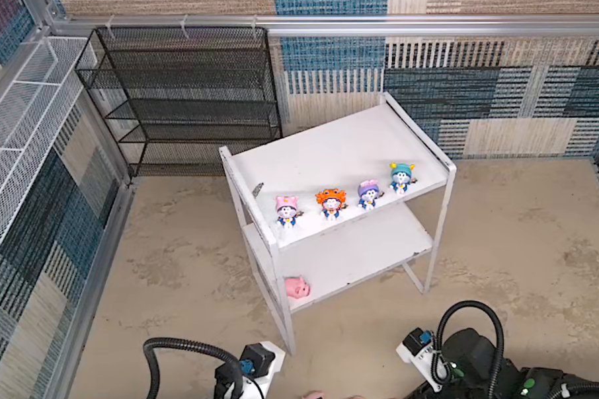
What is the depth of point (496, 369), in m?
0.667
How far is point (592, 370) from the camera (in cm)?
90.5
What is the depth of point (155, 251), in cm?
108.3
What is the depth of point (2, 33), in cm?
84.9
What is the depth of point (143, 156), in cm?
114.7
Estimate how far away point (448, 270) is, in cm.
104.7
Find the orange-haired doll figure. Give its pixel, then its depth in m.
(331, 201), 0.671 m
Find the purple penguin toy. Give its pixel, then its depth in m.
(368, 191), 0.681 m
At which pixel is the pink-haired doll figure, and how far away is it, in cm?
(286, 211), 66.4 cm
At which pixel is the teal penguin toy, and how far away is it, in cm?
(401, 174), 70.1 cm
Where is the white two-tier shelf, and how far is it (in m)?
(334, 202), 0.672 m
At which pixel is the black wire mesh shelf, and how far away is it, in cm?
(170, 98), 111.9 cm
